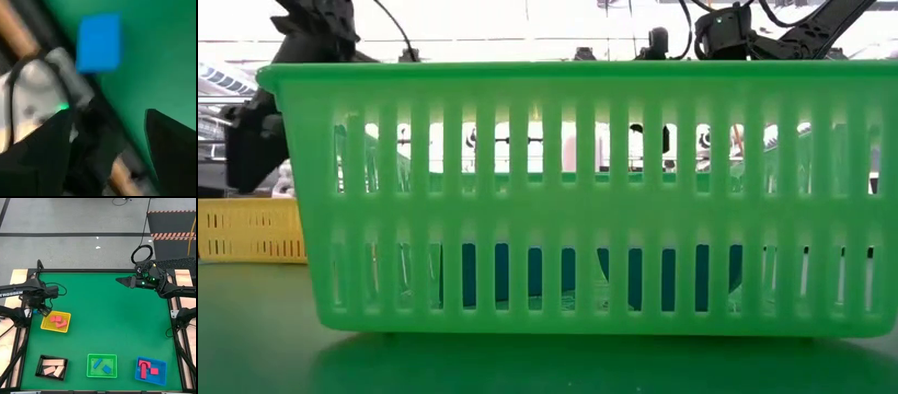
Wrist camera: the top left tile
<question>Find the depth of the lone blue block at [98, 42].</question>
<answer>15.2 cm</answer>
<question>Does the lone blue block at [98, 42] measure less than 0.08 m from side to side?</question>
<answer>yes</answer>
